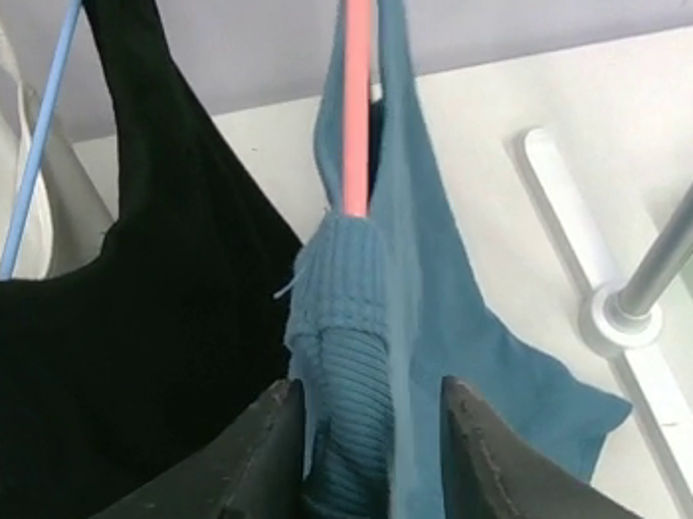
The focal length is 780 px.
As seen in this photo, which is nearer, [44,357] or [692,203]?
[44,357]

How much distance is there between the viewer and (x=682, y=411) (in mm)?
552

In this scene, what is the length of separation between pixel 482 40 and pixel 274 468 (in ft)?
2.21

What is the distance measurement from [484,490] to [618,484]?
1.658 feet

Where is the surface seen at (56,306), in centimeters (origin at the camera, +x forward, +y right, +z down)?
(21.9, -8.2, 1.3)

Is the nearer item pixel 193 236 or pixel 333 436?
pixel 333 436

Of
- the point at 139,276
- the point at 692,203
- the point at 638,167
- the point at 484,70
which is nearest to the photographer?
the point at 139,276

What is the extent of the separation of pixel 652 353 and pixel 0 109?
1.535 feet

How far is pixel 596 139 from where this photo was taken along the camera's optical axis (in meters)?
0.70

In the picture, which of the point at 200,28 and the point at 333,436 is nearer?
the point at 333,436

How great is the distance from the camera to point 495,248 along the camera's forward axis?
2.091 feet

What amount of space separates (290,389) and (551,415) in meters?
0.44

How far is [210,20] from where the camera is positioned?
62.3 centimetres

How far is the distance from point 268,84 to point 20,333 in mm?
525

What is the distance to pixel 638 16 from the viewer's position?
758 mm

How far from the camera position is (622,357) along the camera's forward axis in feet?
1.89

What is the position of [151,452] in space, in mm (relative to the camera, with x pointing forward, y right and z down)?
(279, -71, 70)

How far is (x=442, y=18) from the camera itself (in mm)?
689

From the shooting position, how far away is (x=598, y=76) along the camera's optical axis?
735 millimetres

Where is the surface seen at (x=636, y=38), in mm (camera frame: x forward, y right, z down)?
(763, 286, -217)

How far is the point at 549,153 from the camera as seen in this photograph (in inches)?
26.15

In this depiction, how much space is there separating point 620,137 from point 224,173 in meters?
0.43

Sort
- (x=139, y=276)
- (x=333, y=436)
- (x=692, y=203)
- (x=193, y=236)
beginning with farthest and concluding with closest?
1. (x=692, y=203)
2. (x=193, y=236)
3. (x=139, y=276)
4. (x=333, y=436)
